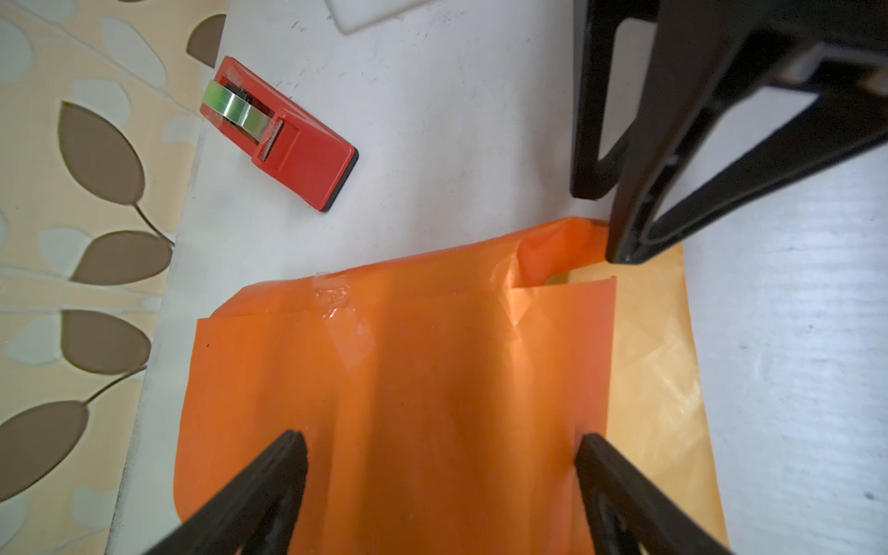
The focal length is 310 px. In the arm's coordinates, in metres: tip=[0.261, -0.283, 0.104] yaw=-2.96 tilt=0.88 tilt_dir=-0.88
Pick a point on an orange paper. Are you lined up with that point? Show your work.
Orange paper: at (433, 360)
Where the gripper would land if lowered vertically: (457, 448)
Offset right in the image: about -0.009 m
Offset up in the image: about 0.027 m
Image right, in the arm's axes = (cos(yaw), sin(yaw)) = (cos(-2.96), sin(-2.96)) = (-0.984, -0.181)
Image up, in the arm's axes = (-sin(yaw), cos(yaw)) = (0.181, -0.984)
Move = offset right * image right + offset up * image up = -0.009 * (-0.984, -0.181) + 0.027 * (0.181, -0.984) = (0.014, -0.025) m
New position = tip + move = (0.261, -0.283) + (0.014, -0.025) = (0.275, -0.308) m
Distance to move = sqrt(0.014^2 + (-0.025)^2) = 0.029 m
Lined up (within 0.02 m)? 0.029 >= 0.02, so no
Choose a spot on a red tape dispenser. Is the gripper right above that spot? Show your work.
Red tape dispenser: at (284, 139)
Where the gripper would land if lowered vertically: (457, 448)
Offset right in the image: about -0.147 m
Offset up in the image: about 0.179 m
Image right, in the arm's axes = (cos(yaw), sin(yaw)) = (cos(-2.96), sin(-2.96)) = (-0.984, -0.181)
Image up, in the arm's axes = (-sin(yaw), cos(yaw)) = (0.181, -0.984)
Move = offset right * image right + offset up * image up = -0.147 * (-0.984, -0.181) + 0.179 * (0.181, -0.984) = (0.177, -0.150) m
New position = tip + move = (0.261, -0.283) + (0.177, -0.150) = (0.438, -0.433) m
Distance to move = sqrt(0.177^2 + (-0.150)^2) = 0.232 m
Lined up (within 0.02 m)? 0.232 >= 0.02, so no
